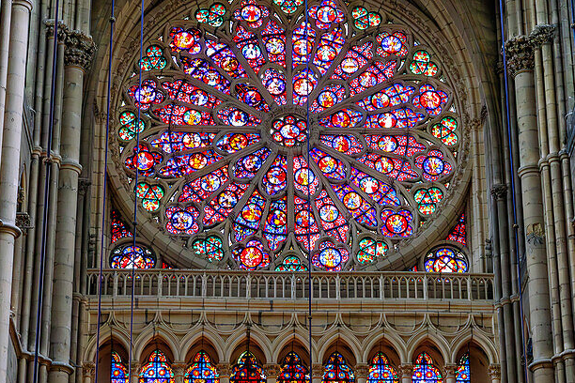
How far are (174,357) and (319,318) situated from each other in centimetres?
294

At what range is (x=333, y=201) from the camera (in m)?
31.6

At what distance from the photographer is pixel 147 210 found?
31.3 metres

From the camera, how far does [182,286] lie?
2931 cm

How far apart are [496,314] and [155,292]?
669cm

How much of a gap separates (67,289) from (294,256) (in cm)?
598

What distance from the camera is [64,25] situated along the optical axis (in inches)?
1051

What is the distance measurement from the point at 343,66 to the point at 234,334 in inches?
313

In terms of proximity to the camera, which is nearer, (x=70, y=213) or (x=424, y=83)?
(x=70, y=213)

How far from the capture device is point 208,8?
34.4 meters

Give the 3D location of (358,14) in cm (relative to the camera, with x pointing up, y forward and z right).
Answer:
(414, 3451, 166)

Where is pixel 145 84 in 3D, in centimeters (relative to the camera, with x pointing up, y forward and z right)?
(241, 3324, -318)

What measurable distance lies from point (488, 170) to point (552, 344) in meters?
5.85

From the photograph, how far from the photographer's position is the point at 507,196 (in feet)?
96.7

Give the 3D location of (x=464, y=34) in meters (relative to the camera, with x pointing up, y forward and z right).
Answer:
(3.39, 31.67, 3.81)

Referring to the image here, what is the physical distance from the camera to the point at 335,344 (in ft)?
95.0

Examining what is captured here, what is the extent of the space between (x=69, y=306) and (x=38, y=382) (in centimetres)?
218

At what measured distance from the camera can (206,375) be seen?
28.8 m

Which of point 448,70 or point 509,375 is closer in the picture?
point 509,375

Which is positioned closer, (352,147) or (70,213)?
(70,213)

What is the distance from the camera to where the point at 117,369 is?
2881cm
